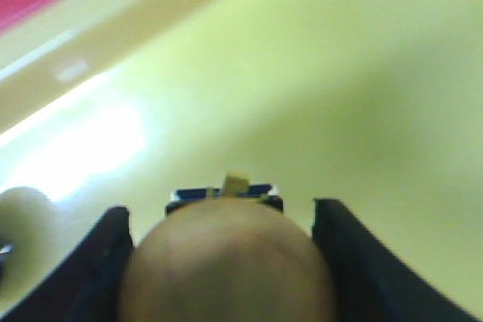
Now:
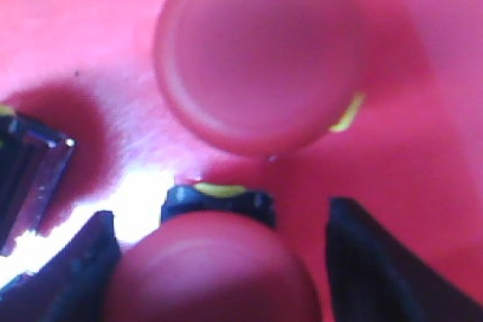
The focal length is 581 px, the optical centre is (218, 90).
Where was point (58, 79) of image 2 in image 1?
out of view
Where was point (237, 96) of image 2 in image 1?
out of view
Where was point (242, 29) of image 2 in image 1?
out of view
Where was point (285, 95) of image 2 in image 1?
out of view
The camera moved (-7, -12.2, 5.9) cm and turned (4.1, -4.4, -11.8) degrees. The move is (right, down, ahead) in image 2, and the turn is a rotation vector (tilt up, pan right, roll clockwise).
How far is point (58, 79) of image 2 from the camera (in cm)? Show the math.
In image 1: out of view, so can't triangulate
Depth ≈ 17.9 cm
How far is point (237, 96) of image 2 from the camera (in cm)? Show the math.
In image 1: out of view, so can't triangulate
Depth ≈ 9.9 cm
